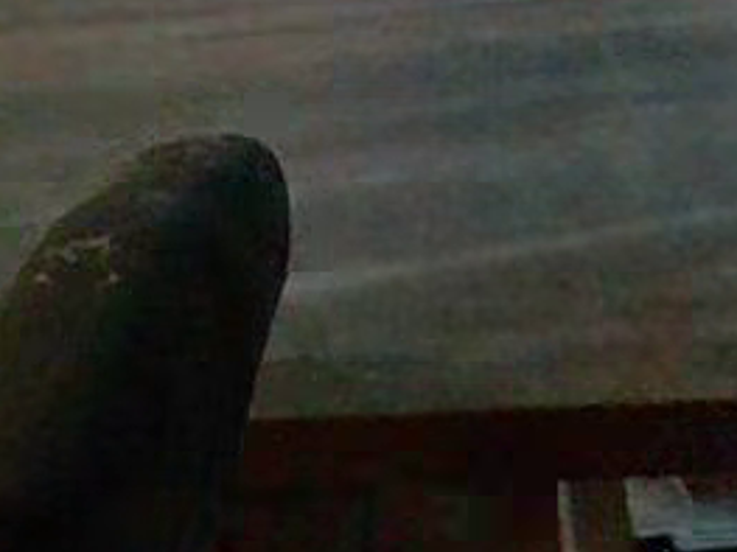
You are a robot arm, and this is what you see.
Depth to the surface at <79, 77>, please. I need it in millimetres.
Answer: 217 mm
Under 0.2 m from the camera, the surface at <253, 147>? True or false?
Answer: true
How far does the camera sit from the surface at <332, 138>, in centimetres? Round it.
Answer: 20 cm
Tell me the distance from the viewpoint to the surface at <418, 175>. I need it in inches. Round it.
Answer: 8 in
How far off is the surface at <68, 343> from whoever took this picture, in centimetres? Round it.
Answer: 7 cm
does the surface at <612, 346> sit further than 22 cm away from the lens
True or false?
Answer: false
